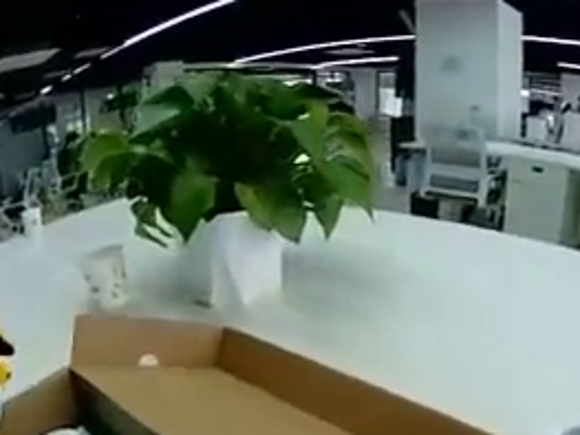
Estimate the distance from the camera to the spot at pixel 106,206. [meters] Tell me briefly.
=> That's 1.64 m.
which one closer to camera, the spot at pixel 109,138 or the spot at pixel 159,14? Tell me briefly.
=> The spot at pixel 109,138 is nearer.
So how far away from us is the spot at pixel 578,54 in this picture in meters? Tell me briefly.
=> I'd estimate 5.29 m.
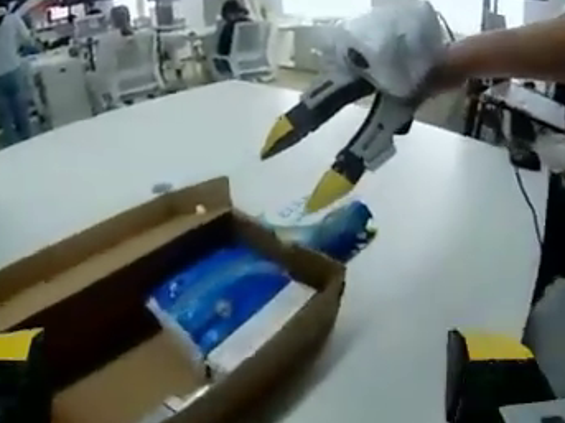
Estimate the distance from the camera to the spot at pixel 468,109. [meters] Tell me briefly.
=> That's 1.06 m.
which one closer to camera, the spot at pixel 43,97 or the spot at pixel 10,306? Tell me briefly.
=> The spot at pixel 10,306 is nearer.
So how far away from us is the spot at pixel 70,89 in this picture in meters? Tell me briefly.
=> I'd estimate 2.59 m.
